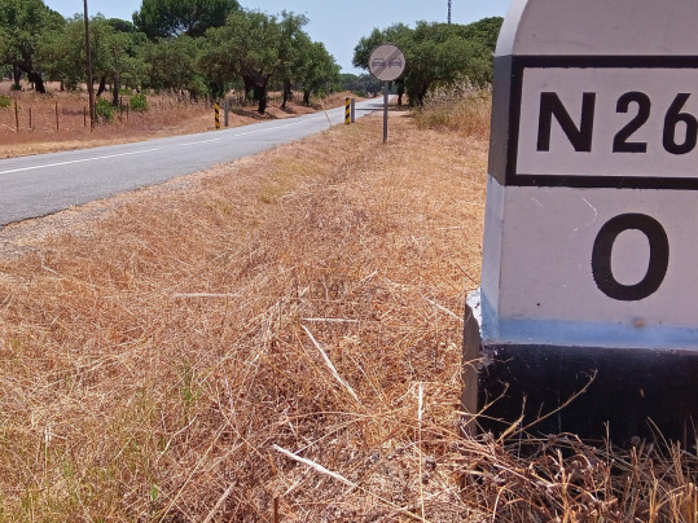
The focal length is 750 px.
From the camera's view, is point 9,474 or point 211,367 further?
point 211,367

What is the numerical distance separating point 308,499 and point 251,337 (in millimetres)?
1371

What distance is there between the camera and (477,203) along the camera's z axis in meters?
7.29

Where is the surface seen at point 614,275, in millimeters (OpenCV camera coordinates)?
(687, 34, 2082)

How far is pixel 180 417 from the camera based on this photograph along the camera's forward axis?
267 cm

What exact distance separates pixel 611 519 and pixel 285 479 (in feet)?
2.70

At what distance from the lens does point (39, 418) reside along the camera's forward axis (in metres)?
2.80

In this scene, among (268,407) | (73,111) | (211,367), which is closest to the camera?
(268,407)

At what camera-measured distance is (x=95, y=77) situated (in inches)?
2078

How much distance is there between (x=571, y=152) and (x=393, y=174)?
7.26 m

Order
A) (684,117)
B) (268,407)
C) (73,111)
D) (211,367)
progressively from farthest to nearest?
(73,111) → (211,367) → (268,407) → (684,117)

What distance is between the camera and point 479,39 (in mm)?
74269

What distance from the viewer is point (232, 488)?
6.88ft

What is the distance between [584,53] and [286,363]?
149 cm

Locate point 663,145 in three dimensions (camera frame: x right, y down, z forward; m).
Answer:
(0.79, -0.30, 2.03)

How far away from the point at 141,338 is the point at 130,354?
0.98 feet

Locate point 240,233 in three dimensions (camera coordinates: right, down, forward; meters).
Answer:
(-1.19, -0.30, 8.08)

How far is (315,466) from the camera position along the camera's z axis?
2.01 m

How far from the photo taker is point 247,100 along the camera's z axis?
65670mm

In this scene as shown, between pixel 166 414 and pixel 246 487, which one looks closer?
pixel 246 487

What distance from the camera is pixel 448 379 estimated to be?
264 centimetres

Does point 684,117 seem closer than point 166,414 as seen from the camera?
Yes

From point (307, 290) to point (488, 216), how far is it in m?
1.63
